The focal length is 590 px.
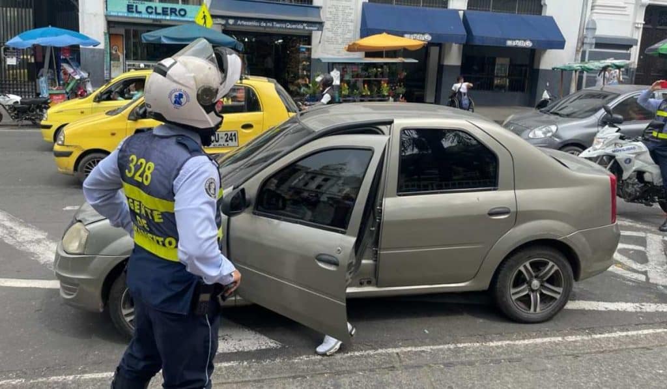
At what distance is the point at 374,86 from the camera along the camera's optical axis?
13.6 metres

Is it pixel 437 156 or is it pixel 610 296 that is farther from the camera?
pixel 610 296

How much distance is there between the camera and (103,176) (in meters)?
2.71

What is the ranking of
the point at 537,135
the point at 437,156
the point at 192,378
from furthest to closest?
the point at 537,135 > the point at 437,156 > the point at 192,378

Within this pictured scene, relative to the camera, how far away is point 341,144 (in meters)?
3.89

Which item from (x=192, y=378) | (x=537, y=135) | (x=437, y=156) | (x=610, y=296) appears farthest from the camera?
(x=537, y=135)

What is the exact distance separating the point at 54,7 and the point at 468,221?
19788 millimetres

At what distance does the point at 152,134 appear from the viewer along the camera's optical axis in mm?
2480

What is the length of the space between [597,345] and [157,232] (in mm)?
3257

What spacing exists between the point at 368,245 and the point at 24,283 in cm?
307

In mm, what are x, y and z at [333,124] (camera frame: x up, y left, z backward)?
(468, 2, -3980)

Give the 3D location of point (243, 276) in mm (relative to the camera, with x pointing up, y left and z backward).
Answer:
(-516, 563, -3729)

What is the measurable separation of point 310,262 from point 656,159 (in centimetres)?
561

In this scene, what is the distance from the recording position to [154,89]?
92.5 inches

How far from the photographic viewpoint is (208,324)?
2482mm

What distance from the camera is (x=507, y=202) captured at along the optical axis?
4184mm

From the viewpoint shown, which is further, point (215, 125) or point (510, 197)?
point (510, 197)

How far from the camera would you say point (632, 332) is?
4.41m

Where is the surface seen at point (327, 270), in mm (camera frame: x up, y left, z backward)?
(-441, 32, -3459)

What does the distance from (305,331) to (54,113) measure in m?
8.26

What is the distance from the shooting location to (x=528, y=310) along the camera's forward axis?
4.45 metres

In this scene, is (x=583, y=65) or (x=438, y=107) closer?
(x=438, y=107)

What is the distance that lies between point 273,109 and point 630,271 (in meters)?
5.07
